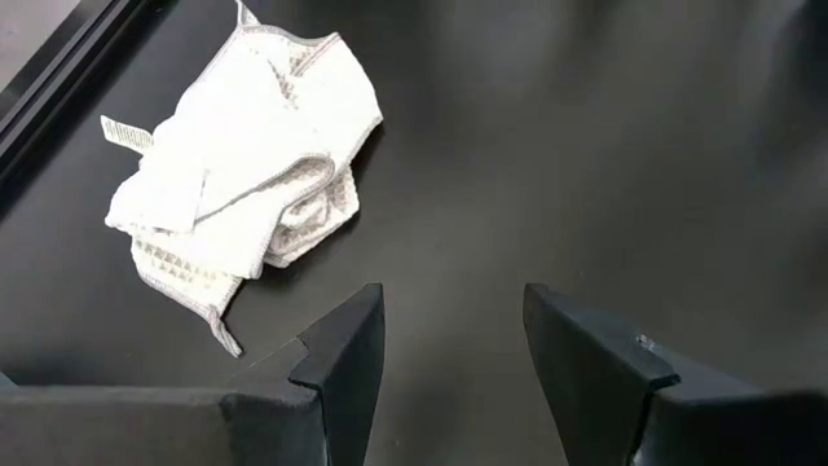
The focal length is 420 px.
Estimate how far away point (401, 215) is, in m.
0.307
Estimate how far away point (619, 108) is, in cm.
33.9
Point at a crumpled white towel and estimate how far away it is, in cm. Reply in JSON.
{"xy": [246, 143], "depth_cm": 27.1}
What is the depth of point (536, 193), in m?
0.313
